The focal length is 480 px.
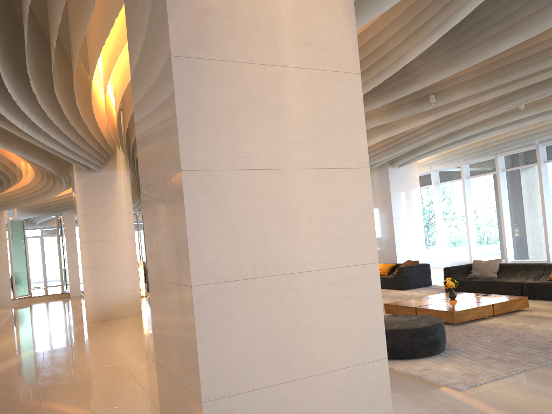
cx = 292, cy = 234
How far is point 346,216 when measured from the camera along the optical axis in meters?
3.04

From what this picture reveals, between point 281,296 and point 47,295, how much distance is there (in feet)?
64.1

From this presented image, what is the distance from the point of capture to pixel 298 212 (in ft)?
9.46

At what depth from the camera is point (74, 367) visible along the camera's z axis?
21.4ft

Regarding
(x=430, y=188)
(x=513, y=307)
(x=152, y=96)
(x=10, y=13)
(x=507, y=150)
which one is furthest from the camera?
(x=430, y=188)

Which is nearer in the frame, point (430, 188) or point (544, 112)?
point (544, 112)

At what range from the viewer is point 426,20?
5131mm

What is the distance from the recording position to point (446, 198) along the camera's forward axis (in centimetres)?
1680

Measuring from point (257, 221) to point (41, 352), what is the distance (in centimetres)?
673

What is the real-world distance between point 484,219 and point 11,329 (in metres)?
13.7

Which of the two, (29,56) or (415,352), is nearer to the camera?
(415,352)

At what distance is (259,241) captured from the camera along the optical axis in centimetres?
276

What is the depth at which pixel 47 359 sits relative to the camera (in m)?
7.27

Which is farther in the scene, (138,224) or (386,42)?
(138,224)

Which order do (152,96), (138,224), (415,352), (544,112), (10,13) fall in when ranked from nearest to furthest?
1. (152,96)
2. (415,352)
3. (10,13)
4. (544,112)
5. (138,224)

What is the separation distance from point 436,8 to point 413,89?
223cm

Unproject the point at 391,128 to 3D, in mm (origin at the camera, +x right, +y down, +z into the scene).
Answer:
(2096, -2254, 10112)

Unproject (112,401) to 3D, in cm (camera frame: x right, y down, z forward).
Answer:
(-181, 168, 481)

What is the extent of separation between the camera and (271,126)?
283 centimetres

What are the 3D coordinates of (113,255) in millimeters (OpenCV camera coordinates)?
(-4280, 493, 11426)

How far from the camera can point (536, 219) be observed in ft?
45.2

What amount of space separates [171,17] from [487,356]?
177 inches

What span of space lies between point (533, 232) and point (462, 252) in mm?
2821
